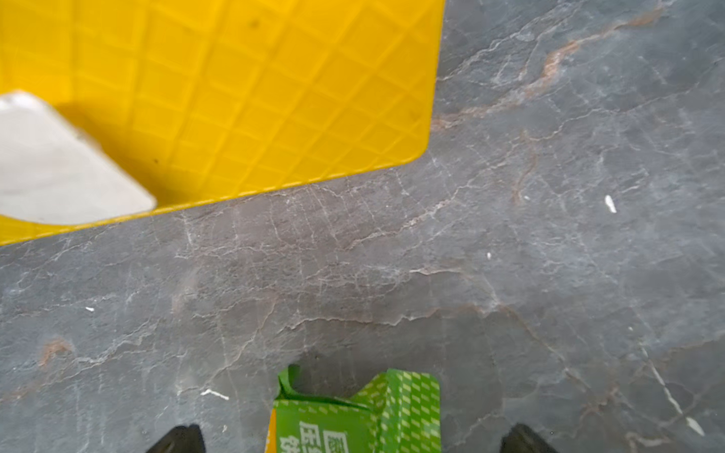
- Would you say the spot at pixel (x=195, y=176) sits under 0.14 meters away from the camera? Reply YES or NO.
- YES.
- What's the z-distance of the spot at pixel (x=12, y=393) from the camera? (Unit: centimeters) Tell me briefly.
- Looking through the camera, the spot at pixel (x=12, y=393) is about 16.5 centimeters away.
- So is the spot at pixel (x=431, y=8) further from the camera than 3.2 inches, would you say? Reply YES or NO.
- NO.
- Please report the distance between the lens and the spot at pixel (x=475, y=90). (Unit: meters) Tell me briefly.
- The camera is separated from the spot at pixel (x=475, y=90) by 0.208 meters.
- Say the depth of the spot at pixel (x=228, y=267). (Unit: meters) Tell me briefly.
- Measured from the camera, the spot at pixel (x=228, y=267) is 0.180 meters away.
